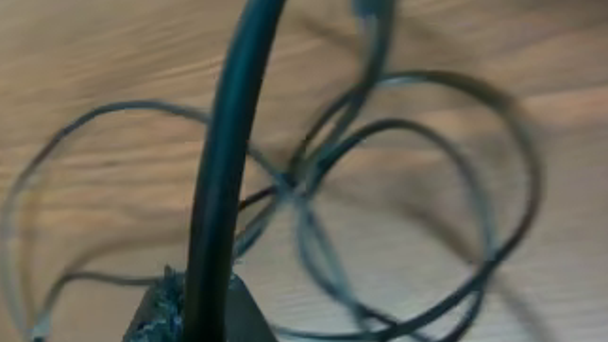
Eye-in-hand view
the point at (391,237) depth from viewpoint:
34.3cm.
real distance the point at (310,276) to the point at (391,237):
4.9cm.
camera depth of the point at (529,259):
32.6cm.
